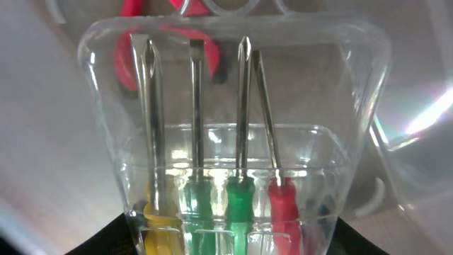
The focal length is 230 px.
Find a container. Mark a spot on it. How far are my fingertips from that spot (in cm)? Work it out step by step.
Where the fingertips would meet: pixel (223, 211), depth ≈ 9.5 cm
Container: pixel (324, 49), depth ≈ 14.3 cm
Forward = object depth - fingertip depth = 14.3 - 9.5 = 4.8 cm
Right of the fingertips ≈ 6.3 cm
Down from the fingertips ≈ -8.3 cm
Distance = √(forward² + right² + down²) = √(4.8² + 6.3² + (-8.3)²) = 11.5 cm
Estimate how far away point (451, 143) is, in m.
0.155
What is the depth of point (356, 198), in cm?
18.4
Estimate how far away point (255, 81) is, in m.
0.157
